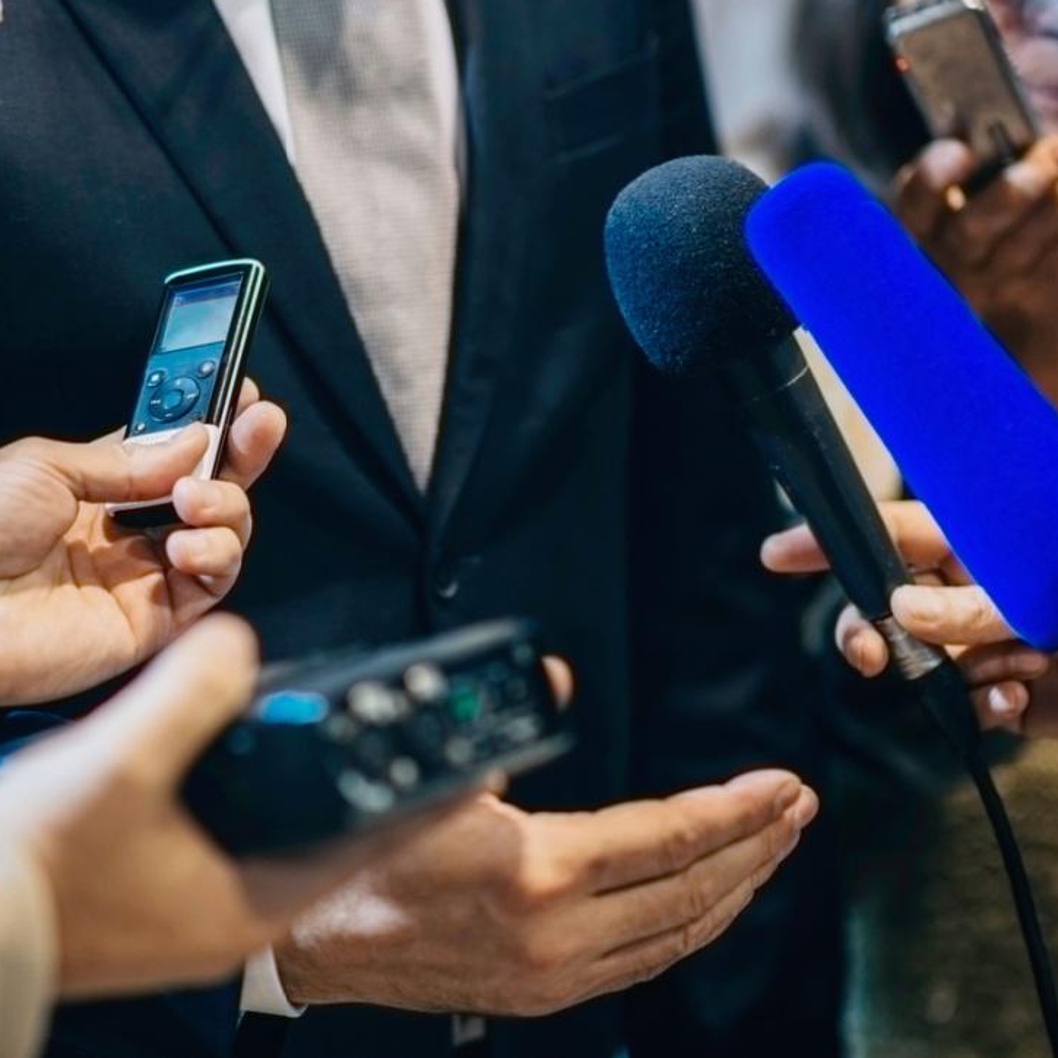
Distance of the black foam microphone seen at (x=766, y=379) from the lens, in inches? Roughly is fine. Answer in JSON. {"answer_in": 36}
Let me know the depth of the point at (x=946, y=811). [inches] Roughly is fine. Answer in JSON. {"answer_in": 51}
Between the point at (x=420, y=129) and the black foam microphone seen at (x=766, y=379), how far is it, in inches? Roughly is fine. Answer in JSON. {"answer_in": 10}
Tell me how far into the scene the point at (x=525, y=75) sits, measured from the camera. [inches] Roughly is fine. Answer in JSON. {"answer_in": 45}
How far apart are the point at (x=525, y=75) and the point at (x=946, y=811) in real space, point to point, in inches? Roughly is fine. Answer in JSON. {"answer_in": 16}
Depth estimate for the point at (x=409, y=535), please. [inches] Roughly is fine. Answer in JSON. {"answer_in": 44}
